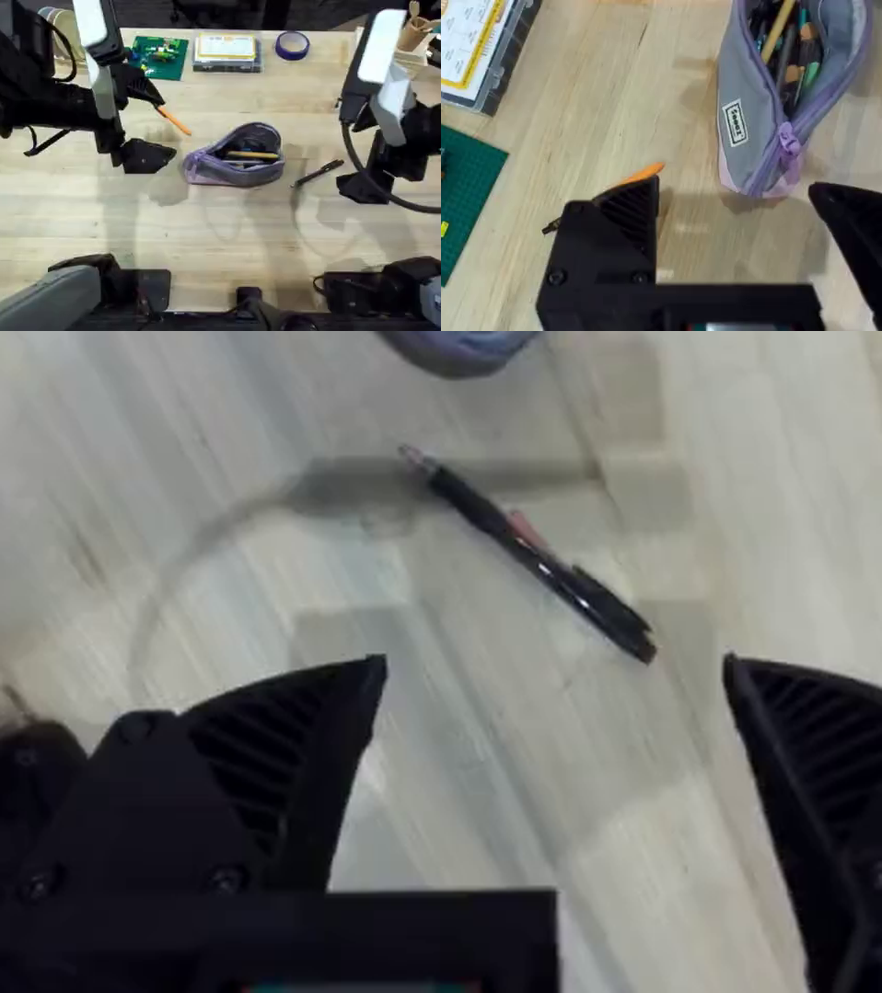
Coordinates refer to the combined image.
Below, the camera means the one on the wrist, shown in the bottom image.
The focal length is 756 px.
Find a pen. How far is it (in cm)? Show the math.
Pixel: (539, 559)
Edges: (408, 446), (655, 653)
Span in the image = √((655 − 408)² + (653 − 446)²) = 322 px
Actual span ≈ 14.3 cm
Depth = focal length × actual span ÷ span in the image = 756 × 14.3 ÷ 322 = 33.6 cm
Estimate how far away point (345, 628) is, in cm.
32.6
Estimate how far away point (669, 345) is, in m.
0.322
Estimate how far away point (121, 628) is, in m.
0.309
